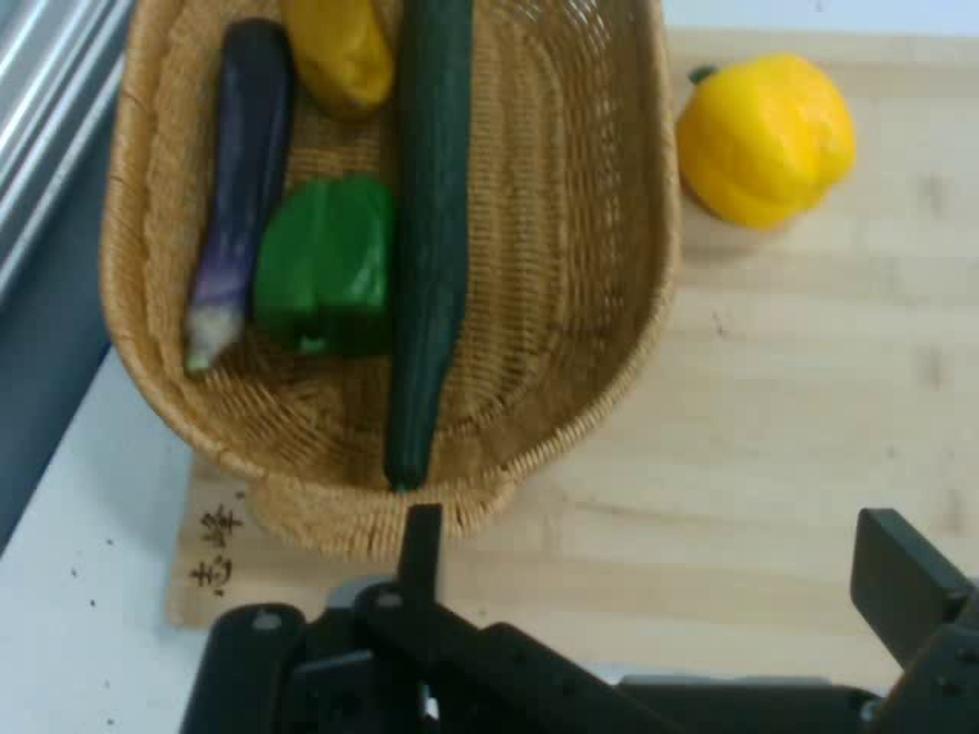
Query: I want a half-size crop that includes the dark purple eggplant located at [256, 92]. Which half do I discard, right or left?
Result: Right.
Query: After mirroring the image left-to-right, would the cucumber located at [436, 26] sit to the left or right of the dark purple eggplant?
Result: Left.
Query: Would a line sliding down from the top of the photo reach the cucumber before the green pepper located at [325, 259]?
Result: Yes.
